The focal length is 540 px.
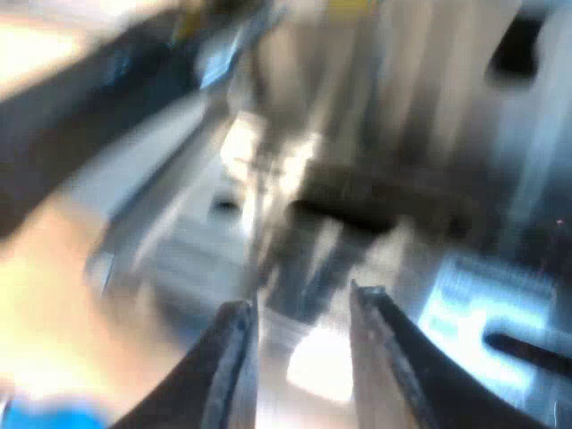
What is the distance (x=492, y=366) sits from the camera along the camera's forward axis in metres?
0.217

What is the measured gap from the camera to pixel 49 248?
0.337 m

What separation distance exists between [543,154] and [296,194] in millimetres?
118

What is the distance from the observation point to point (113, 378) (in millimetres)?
288

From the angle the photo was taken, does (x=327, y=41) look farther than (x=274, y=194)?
No

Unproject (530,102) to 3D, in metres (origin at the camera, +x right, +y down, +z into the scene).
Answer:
(0.095, -0.049, 0.221)

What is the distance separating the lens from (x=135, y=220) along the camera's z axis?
0.289 meters

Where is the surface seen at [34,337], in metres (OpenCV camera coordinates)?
(-0.145, 0.063, 0.308)

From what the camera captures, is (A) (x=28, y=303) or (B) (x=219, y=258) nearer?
(B) (x=219, y=258)

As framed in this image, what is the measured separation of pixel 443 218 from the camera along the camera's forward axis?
265 millimetres

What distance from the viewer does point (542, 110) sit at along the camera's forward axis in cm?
22.2

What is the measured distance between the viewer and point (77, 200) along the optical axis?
306mm

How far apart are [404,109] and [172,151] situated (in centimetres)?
14.3

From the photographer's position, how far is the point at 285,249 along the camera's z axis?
0.263 m

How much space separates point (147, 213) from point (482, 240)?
17.0 cm

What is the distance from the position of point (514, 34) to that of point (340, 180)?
111 mm

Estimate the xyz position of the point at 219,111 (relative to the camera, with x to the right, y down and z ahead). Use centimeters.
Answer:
(-4.3, -6.5, 31.4)

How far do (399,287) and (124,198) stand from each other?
6.21 inches

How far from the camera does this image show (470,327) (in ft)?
0.747
